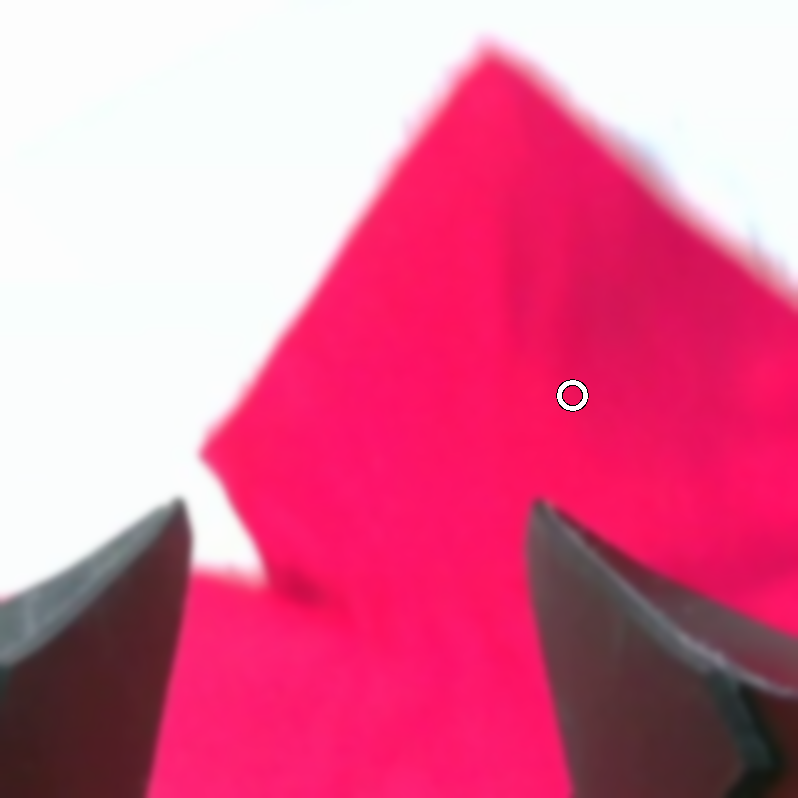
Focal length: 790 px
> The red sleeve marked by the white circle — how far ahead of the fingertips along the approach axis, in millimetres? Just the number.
71
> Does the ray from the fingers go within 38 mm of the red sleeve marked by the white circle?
No.
